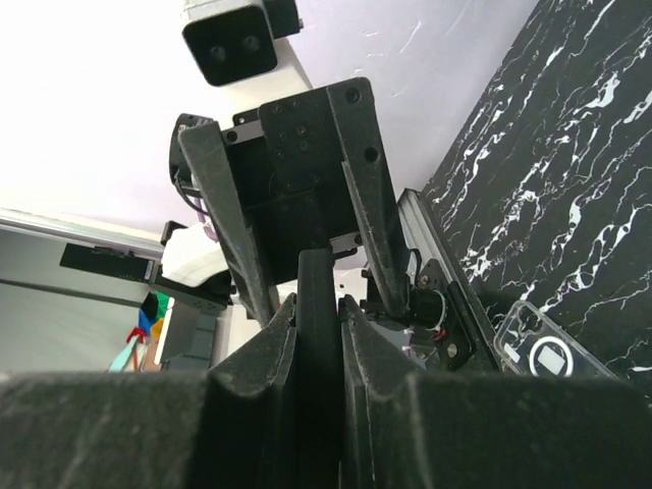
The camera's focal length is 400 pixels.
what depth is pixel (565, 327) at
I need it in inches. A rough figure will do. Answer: Close to 17 in.
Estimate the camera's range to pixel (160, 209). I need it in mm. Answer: Roughly 844 mm from the viewpoint.
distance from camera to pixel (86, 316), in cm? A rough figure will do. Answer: Close to 296 cm.
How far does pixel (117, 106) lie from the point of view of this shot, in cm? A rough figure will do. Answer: Close to 70 cm.
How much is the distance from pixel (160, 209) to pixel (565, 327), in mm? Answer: It's about 758 mm.
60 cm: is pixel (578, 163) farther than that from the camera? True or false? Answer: false
